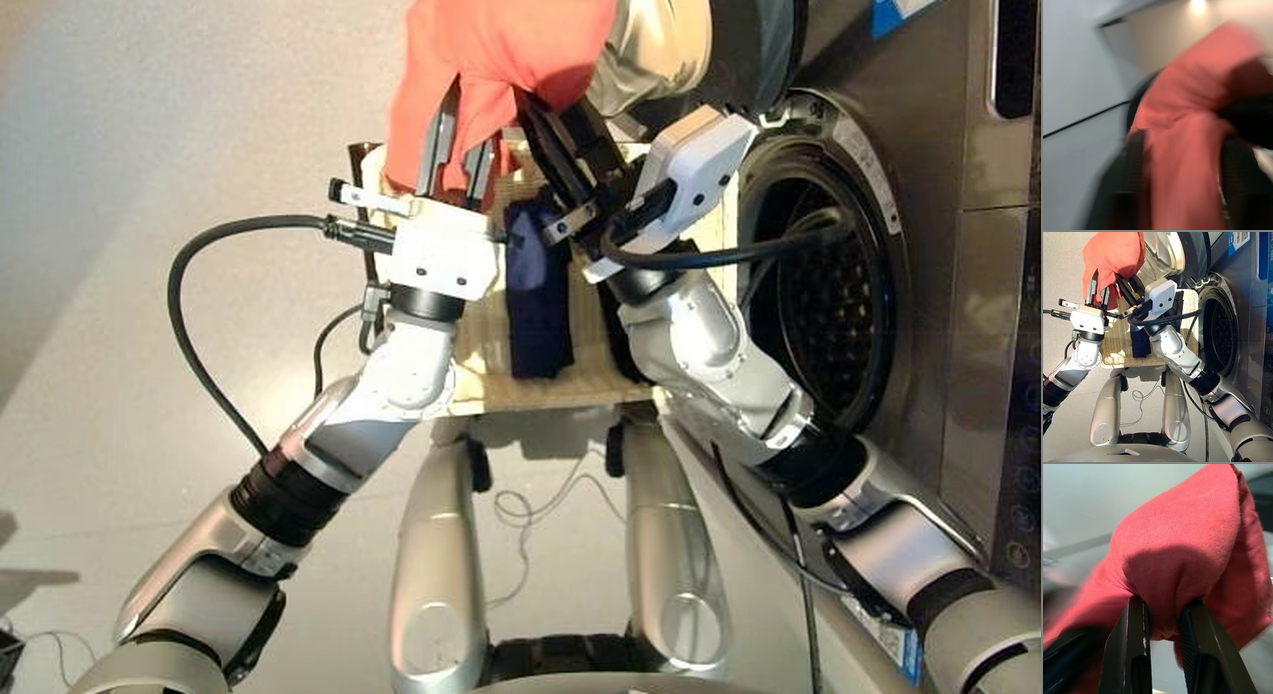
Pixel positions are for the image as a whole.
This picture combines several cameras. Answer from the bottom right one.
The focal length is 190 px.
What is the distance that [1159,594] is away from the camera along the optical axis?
0.086 meters

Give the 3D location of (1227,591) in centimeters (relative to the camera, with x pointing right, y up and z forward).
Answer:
(4.0, -0.7, 11.0)

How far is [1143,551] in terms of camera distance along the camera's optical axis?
84mm

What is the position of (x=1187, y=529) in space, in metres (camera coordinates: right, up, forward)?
(0.013, 0.022, 0.085)

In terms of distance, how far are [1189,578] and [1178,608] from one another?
0.016 m

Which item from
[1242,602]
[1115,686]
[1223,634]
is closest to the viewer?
[1115,686]

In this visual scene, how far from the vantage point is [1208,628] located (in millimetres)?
79

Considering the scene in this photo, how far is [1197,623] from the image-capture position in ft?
0.264

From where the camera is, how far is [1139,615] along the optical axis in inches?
3.26

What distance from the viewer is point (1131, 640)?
70 millimetres

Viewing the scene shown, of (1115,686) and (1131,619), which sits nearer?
(1115,686)

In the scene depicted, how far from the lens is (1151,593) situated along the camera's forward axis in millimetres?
87

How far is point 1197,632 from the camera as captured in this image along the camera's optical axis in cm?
7.6

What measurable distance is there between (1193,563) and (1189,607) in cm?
2.1

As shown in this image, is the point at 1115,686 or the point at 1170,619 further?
the point at 1170,619

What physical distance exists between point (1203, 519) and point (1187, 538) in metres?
0.012
